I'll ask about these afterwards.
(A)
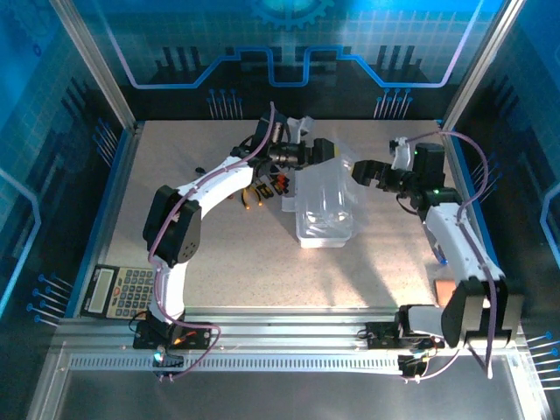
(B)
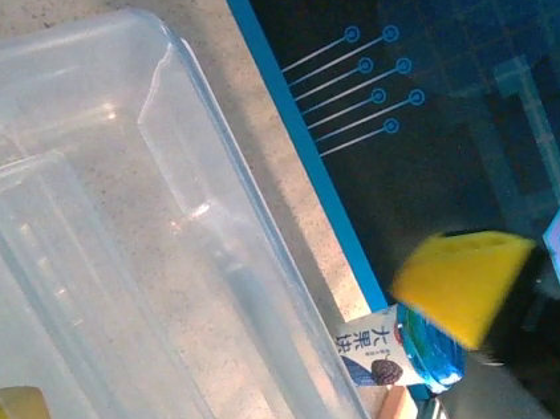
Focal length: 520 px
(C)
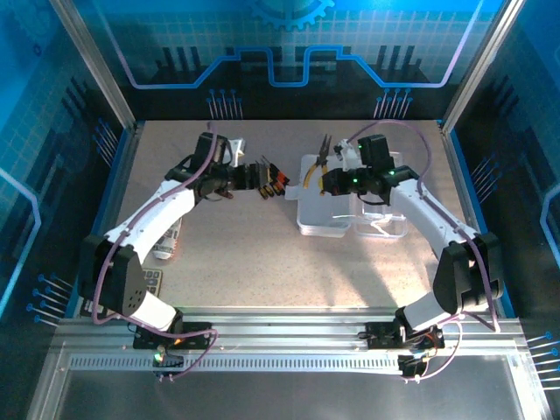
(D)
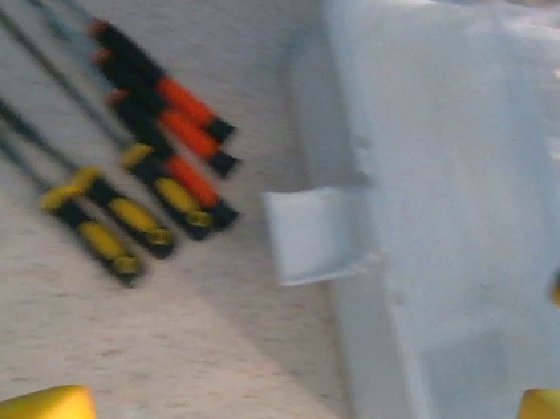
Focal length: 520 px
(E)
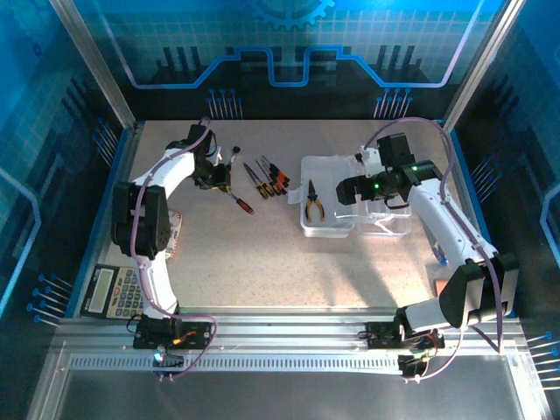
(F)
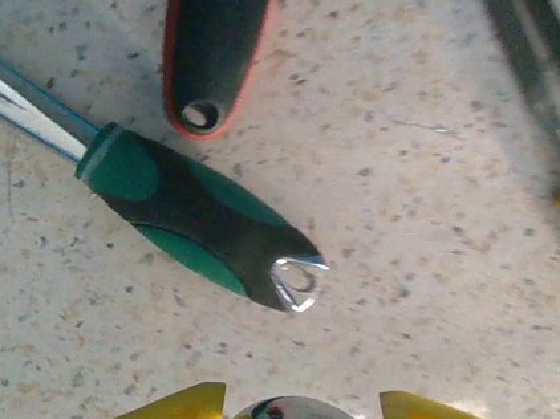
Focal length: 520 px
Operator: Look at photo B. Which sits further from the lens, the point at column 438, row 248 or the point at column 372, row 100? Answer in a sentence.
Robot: Between the point at column 372, row 100 and the point at column 438, row 248, the more distant from the lens is the point at column 372, row 100.
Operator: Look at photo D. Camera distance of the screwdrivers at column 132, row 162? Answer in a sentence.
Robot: The z-distance from the camera to the screwdrivers at column 132, row 162 is 27 centimetres.
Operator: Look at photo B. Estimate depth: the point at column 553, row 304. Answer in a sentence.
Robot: The estimated depth of the point at column 553, row 304 from the camera is 23 centimetres.
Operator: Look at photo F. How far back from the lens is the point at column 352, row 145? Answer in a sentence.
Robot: The point at column 352, row 145 is at a depth of 15 centimetres.
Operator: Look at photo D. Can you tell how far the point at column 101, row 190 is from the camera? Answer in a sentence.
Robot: The point at column 101, row 190 sits 26 centimetres from the camera.
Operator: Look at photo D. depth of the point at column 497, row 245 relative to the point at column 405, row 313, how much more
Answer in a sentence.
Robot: Depth-wise, the point at column 497, row 245 exceeds the point at column 405, row 313 by 14 centimetres.
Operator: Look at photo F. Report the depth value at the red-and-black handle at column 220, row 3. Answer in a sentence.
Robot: The z-distance from the camera to the red-and-black handle at column 220, row 3 is 12 centimetres.
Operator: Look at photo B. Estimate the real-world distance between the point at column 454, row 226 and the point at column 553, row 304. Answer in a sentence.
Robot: As the crow flies, the point at column 454, row 226 to the point at column 553, row 304 is 38 centimetres.
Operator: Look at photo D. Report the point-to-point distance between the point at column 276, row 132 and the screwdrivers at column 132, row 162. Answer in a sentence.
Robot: The distance from the point at column 276, row 132 to the screwdrivers at column 132, row 162 is 10 centimetres.
